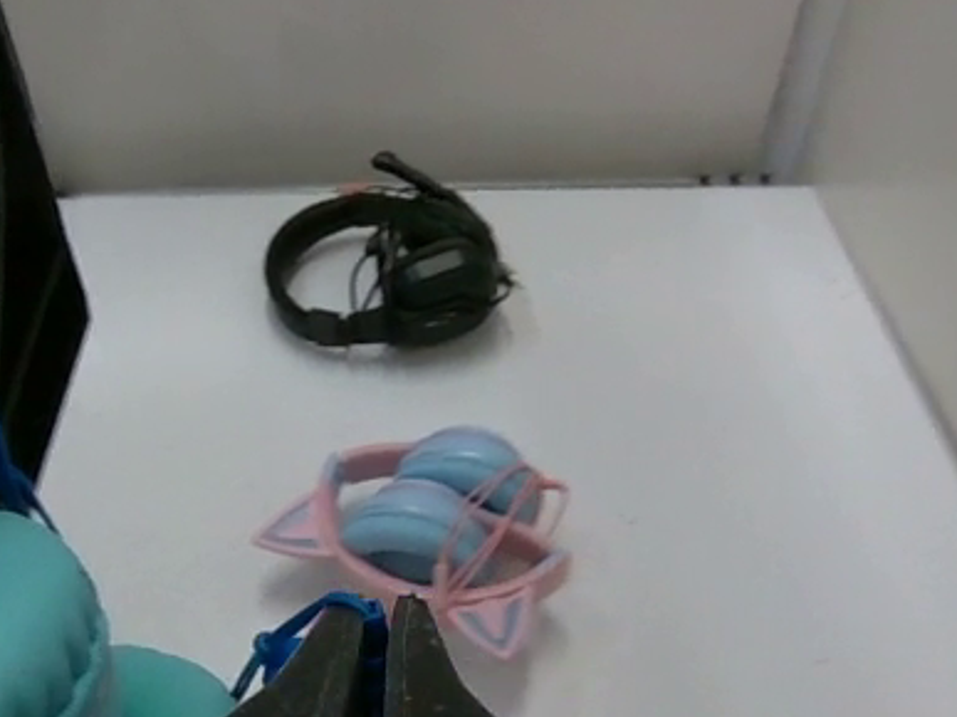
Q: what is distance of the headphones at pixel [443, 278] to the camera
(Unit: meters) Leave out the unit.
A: 0.701
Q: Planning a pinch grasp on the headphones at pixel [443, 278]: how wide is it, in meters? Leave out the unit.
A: 0.165
